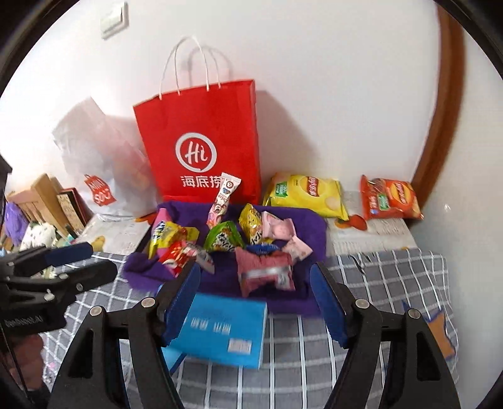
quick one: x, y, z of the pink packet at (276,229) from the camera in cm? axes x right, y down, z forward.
(3.9, 2.7, 35.6)

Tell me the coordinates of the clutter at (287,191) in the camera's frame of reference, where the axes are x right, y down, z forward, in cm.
(6.8, -5.0, 41.2)

